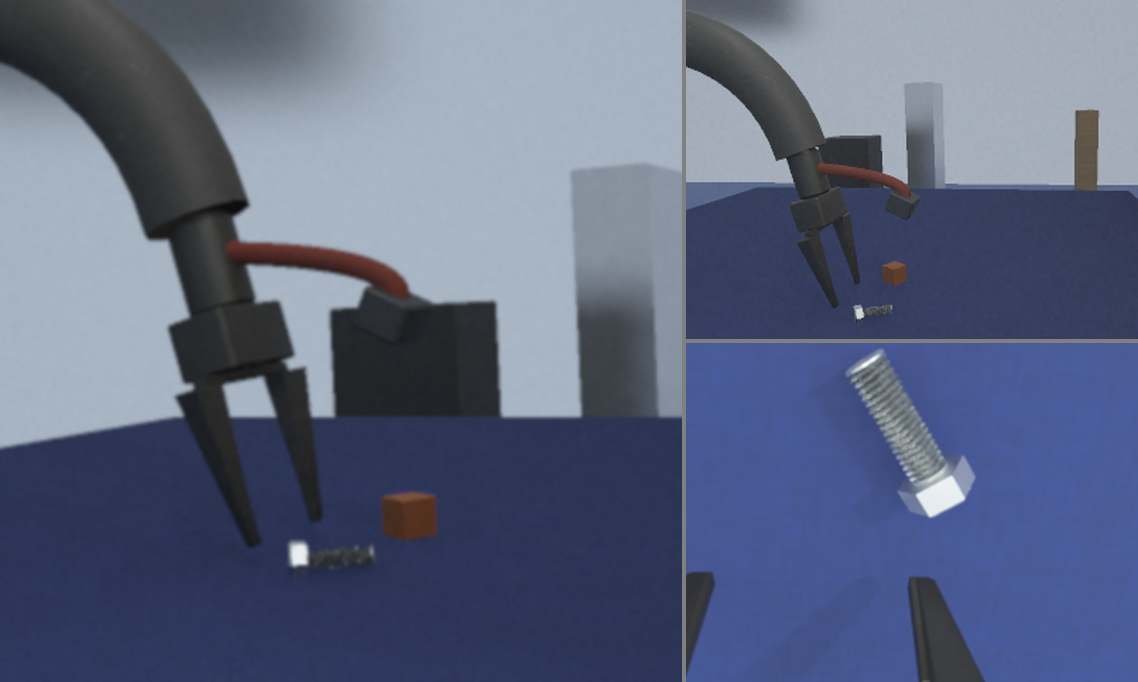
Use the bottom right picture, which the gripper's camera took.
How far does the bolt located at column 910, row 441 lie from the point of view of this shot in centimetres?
12.0 centimetres
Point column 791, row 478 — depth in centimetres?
13.6 centimetres
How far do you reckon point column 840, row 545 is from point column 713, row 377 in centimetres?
6.6 centimetres
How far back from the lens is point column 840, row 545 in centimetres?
14.9 centimetres
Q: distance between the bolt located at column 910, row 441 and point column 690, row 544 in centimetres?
8.5 centimetres
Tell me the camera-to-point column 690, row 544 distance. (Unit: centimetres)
14.3 centimetres
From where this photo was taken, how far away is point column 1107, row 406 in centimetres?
13.6 centimetres
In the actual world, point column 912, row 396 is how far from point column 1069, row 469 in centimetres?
5.4 centimetres
